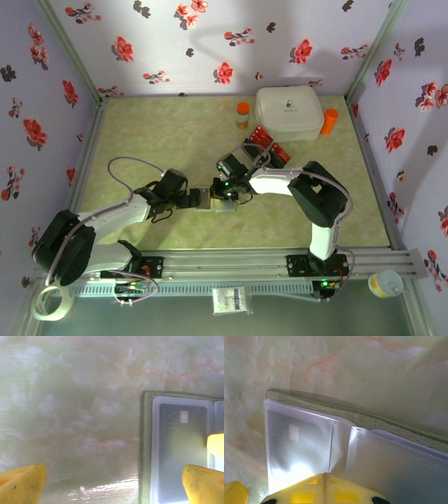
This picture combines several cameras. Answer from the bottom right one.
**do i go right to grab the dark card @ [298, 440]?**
Nope

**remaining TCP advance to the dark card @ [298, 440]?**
About 1.0 inches.

